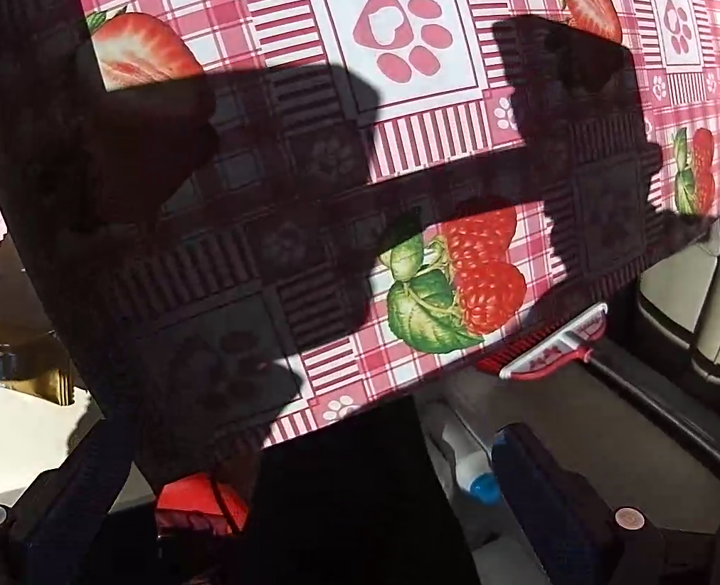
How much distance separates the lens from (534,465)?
9.1cm

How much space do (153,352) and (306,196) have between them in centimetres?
9.7

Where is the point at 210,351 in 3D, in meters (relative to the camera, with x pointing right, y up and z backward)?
(-0.067, -0.027, -0.190)

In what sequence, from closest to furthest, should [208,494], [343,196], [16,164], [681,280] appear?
[16,164] → [343,196] → [208,494] → [681,280]

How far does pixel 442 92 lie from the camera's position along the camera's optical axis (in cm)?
18.6

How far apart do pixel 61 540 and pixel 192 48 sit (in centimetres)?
16.6

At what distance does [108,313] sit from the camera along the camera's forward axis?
166mm

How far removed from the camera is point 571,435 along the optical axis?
72.4cm

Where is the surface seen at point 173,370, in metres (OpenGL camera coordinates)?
(-0.085, -0.036, -0.186)

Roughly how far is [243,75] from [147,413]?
0.159 m

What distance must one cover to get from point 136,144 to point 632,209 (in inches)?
11.69

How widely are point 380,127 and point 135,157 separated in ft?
0.340

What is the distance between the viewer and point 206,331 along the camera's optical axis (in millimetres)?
186

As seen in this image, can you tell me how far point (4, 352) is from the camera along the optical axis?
13.7 cm

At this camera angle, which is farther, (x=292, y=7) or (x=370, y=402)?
(x=370, y=402)

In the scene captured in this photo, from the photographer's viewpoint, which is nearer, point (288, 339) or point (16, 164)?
point (16, 164)

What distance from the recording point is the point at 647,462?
1.962 feet

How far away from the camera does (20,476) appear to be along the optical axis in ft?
0.566

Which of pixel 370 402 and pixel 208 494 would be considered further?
pixel 208 494

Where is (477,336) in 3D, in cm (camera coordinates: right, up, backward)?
(6.6, -2.4, -23.9)

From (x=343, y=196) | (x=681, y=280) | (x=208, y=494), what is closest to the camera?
(x=343, y=196)

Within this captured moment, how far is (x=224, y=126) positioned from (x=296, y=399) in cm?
13.4

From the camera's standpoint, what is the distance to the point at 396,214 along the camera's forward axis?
20.0 cm
